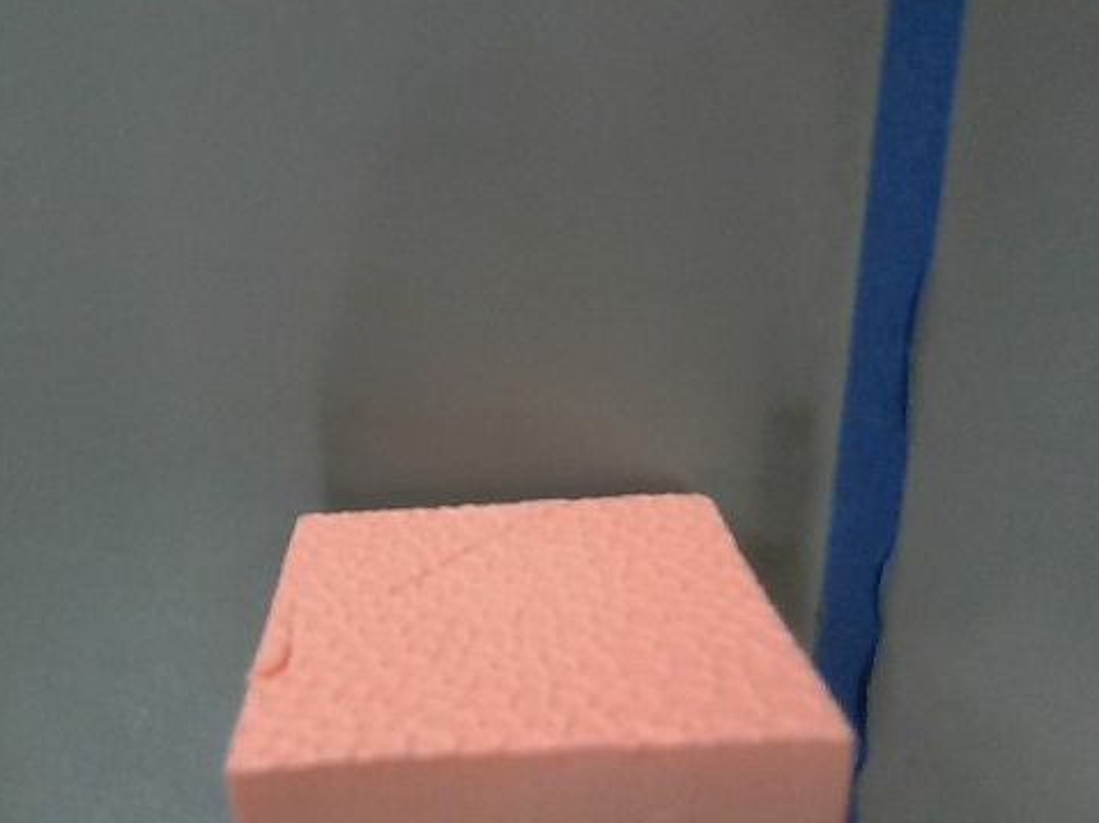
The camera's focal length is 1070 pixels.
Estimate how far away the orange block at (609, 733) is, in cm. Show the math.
True span ≈ 5.9 cm
Endpoints: (235, 733), (847, 733)
Span in pixels = 847 - 235 = 612 px
Distance = focal length · true span / span in pixels = 1070 · 5.9 / 612 = 10.3 cm
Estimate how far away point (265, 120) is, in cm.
15.0
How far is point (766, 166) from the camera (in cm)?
14.6
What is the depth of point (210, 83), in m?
0.150
